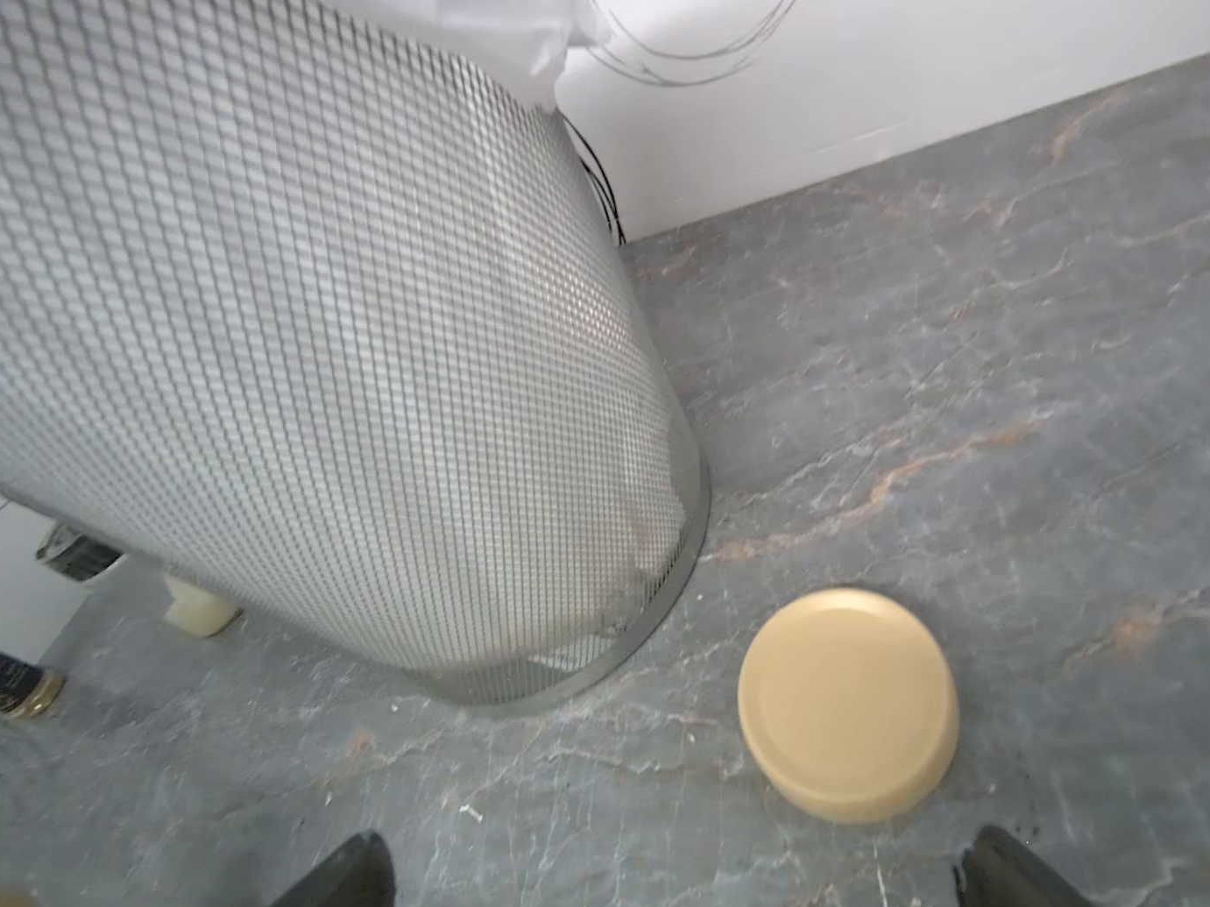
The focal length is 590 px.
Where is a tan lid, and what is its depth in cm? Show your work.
Pixel: (845, 684)
Endpoints: (739, 705), (956, 705)
Size in pixels = 956 − 739 = 217 px
Actual size ≈ 8.1 cm
Distance = focal length × actual size / size in pixels = 590 × 8.1 / 217 = 22.0 cm
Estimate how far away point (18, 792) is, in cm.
45.0
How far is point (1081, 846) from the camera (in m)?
0.189
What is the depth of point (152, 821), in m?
0.371
